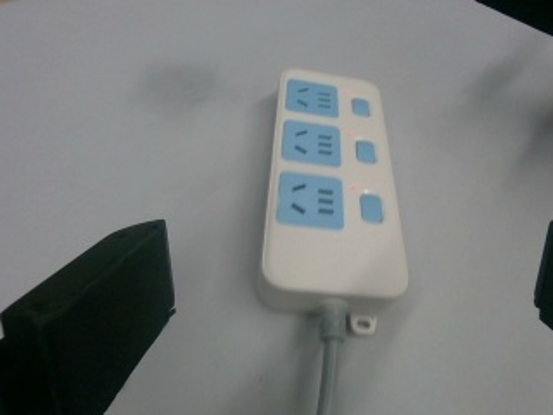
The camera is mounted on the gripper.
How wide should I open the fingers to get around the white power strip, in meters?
About 0.069 meters.
